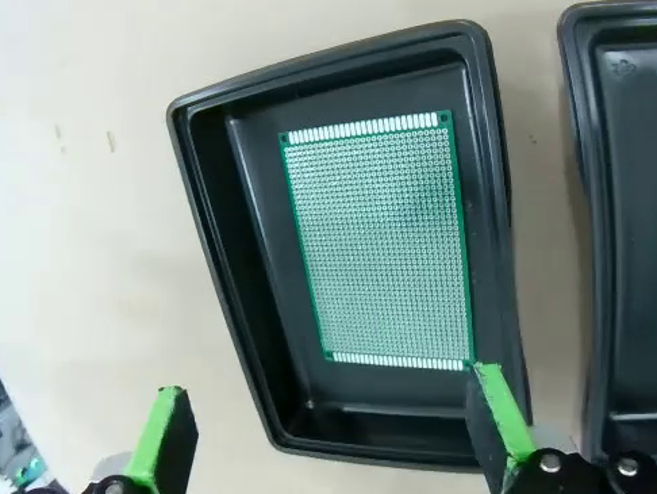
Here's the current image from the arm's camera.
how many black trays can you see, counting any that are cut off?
two
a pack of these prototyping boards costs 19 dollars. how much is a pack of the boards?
19 dollars
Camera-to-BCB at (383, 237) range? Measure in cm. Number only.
21.5
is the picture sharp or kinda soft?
it's a bit soft, but the main things are still easy to make out.
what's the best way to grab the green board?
gently, by its edges
